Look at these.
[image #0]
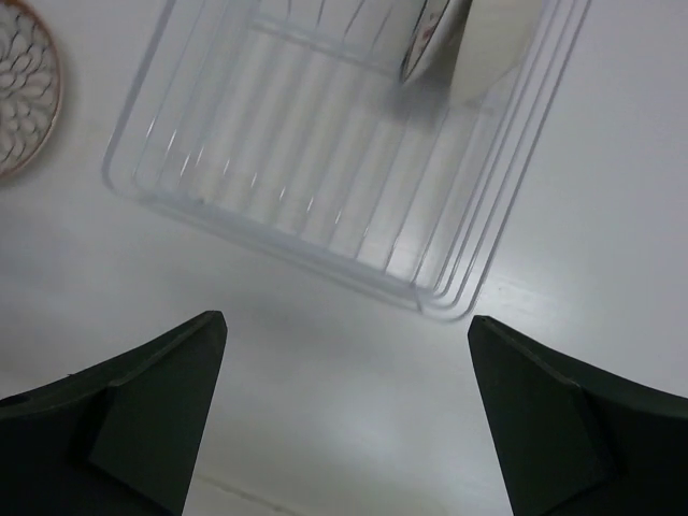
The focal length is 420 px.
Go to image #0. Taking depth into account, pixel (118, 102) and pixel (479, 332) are 46 centimeters apart.
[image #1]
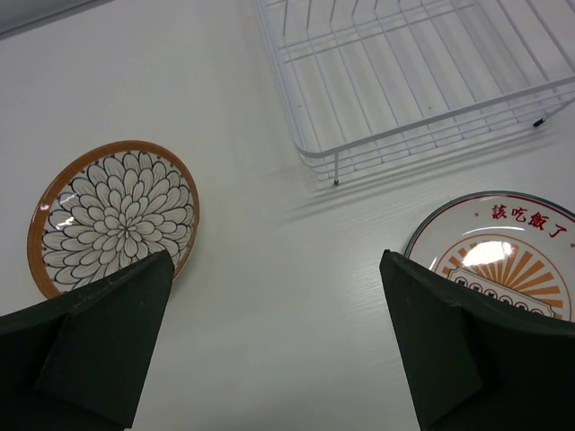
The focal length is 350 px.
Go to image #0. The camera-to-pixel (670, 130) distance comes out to 42 centimeters.
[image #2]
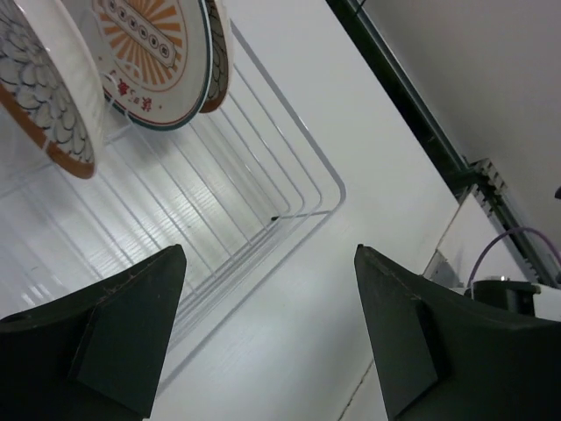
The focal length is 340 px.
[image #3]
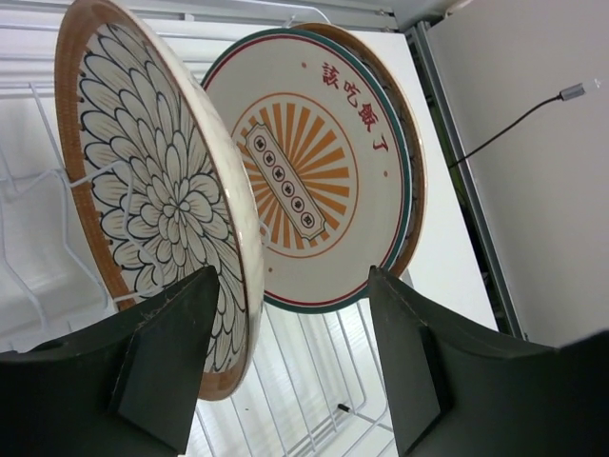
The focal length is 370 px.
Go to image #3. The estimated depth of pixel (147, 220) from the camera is 24 centimeters.
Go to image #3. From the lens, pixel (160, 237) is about 23 centimeters away.
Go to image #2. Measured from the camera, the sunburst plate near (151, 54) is 33 centimeters away.
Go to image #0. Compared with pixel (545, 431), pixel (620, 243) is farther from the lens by 32 centimeters.
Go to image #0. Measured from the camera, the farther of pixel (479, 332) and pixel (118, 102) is pixel (118, 102).
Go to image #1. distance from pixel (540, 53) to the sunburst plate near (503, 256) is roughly 26 centimeters
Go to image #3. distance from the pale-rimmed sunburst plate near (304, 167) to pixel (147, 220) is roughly 11 centimeters
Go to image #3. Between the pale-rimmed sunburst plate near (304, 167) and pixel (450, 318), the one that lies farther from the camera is the pale-rimmed sunburst plate near (304, 167).
